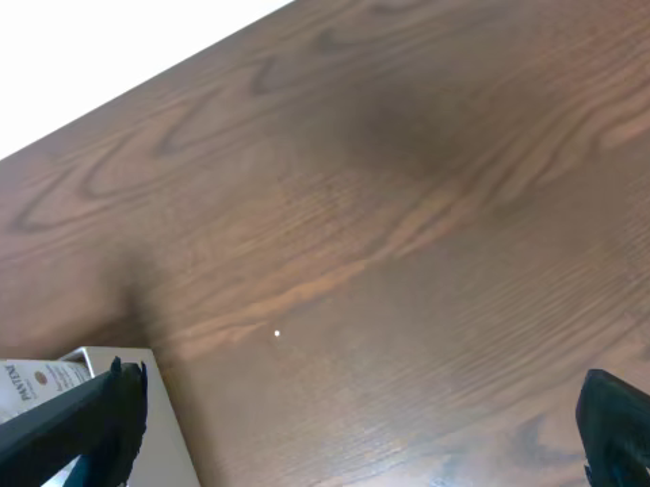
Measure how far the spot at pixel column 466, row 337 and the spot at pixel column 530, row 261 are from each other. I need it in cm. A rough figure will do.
9 centimetres or so.

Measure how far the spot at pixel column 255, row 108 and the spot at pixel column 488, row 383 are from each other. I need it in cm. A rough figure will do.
38 centimetres or so.

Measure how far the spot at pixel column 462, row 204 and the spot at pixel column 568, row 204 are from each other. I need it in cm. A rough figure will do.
10 centimetres or so.

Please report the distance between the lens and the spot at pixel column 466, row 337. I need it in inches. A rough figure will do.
Maybe 15 inches.

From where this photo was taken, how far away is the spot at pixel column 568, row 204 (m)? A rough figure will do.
Approximately 0.40 metres.

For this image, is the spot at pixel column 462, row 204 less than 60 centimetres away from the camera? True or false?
true

